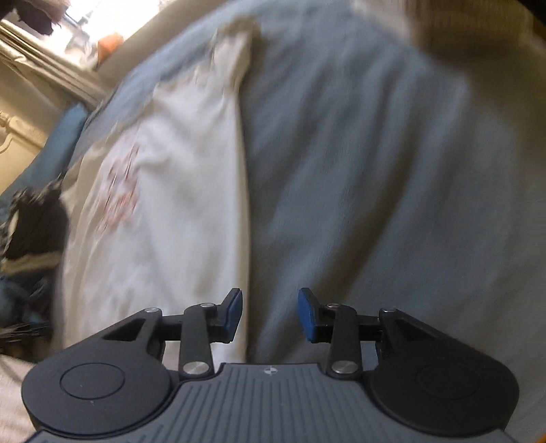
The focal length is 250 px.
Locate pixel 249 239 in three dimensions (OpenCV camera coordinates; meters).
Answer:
(-0.020, 0.006, 0.246)

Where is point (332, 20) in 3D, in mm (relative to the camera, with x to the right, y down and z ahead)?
(117, -404, 347)

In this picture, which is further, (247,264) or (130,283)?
(130,283)

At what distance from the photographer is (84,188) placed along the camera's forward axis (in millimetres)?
572

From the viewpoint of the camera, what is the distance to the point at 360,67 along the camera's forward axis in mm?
264

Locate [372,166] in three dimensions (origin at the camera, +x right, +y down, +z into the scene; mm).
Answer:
(91, -60, 209)

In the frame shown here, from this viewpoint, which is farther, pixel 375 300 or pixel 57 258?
pixel 57 258

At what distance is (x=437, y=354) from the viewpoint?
2.17 inches

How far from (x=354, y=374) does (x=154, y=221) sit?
1.121ft

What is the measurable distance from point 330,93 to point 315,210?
160 millimetres

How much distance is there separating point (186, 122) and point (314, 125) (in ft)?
0.818

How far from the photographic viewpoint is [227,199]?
275 millimetres

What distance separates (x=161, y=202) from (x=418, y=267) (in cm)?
33.0

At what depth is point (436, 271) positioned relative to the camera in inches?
6.08

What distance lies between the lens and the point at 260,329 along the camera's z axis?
0.210m

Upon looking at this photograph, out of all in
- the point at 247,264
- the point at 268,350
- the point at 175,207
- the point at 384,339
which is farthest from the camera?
the point at 175,207

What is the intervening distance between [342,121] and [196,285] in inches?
9.15

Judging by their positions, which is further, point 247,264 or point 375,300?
point 247,264

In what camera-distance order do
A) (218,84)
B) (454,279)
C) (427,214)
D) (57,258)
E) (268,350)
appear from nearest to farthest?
1. (454,279)
2. (427,214)
3. (268,350)
4. (218,84)
5. (57,258)

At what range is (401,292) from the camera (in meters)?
0.163

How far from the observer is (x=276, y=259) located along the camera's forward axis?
0.226 meters

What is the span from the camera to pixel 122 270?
1.128 ft

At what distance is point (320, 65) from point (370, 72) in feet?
0.267
